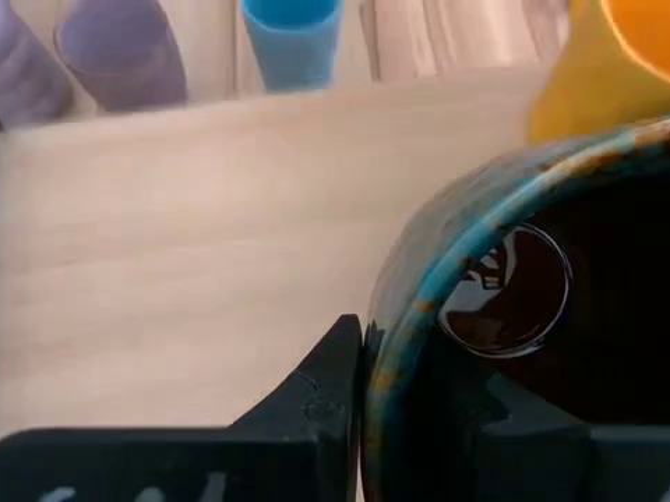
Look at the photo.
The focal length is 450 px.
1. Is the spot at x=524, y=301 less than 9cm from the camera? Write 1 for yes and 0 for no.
0
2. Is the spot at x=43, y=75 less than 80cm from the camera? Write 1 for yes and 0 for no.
1
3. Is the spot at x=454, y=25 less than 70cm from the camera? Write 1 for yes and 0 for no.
1
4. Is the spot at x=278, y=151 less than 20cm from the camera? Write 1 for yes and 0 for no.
0
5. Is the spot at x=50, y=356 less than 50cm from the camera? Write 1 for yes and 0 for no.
1
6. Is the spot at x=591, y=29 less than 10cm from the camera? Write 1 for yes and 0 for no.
0
